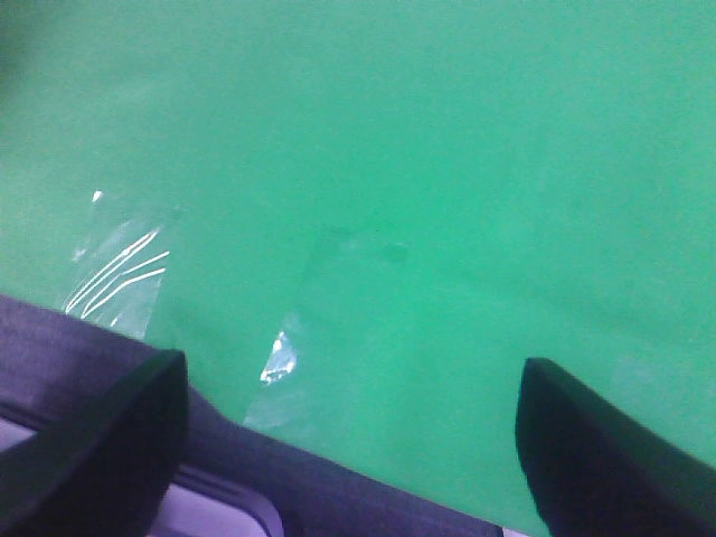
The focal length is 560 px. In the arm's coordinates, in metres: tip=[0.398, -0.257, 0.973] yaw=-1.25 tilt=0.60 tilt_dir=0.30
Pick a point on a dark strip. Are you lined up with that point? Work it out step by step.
Dark strip: pixel (281, 492)
Where the gripper would land if it went straight down: (341, 387)
Gap right in the image ≈ -0.034 m
Gap up in the image ≈ -0.059 m
Image right, in the arm's axes = (cos(yaw), sin(yaw)) = (cos(-1.25), sin(-1.25)) = (0.315, -0.949)
Image up, in the arm's axes = (-sin(yaw), cos(yaw)) = (0.949, 0.315)
Move = gap right × image right + gap up × image up = -0.034 × (0.315, -0.949) + (-0.059) × (0.949, 0.315) = (-0.067, 0.014) m
Goal = tip + move = (0.398, -0.257) + (-0.067, 0.014) = (0.331, -0.243) m
Distance to move = √((-0.067)² + 0.014²) = 0.068 m
Lined up (within 0.02 m)? 0.068 ≥ 0.02, so no
